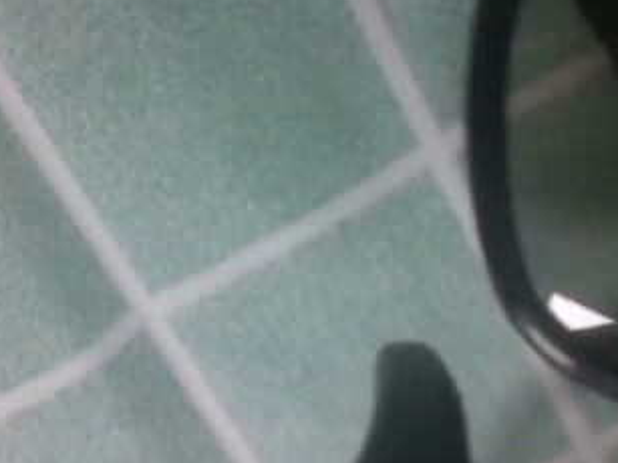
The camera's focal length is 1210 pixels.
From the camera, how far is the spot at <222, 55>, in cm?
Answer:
13.3cm
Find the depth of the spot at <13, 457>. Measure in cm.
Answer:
14.5cm
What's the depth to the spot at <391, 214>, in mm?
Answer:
144mm
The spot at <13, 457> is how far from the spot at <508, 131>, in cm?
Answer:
7.0cm
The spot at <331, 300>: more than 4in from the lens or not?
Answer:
yep
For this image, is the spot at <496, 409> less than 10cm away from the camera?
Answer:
nope
